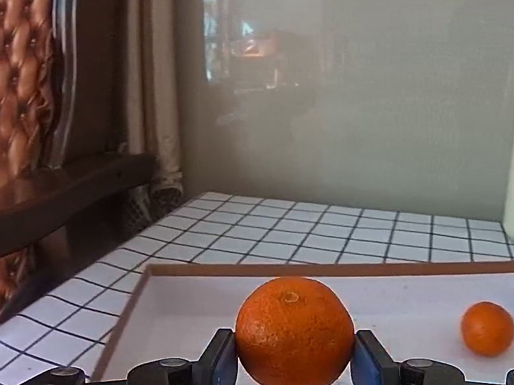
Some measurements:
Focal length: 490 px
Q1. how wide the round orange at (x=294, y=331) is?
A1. Roughly 0.035 m.

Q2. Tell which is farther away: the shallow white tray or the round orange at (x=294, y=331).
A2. Probably the shallow white tray.

